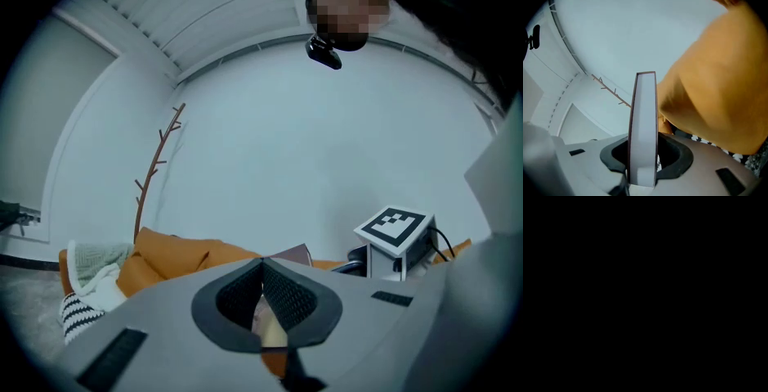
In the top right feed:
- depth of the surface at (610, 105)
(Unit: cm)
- The surface at (610, 105) has a depth from the camera of 159.3cm.
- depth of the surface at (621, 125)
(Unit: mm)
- Looking through the camera, the surface at (621, 125) is about 1529mm away.
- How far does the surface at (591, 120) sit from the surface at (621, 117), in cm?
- From the surface at (621, 117) to the surface at (591, 120) it is 92.8cm.
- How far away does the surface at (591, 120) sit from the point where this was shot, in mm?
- The camera sees the surface at (591, 120) at a depth of 1383mm.
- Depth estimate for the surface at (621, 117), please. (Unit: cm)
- The surface at (621, 117) lies at roughly 158.4cm from the camera.
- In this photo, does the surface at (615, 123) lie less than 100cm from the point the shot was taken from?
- no
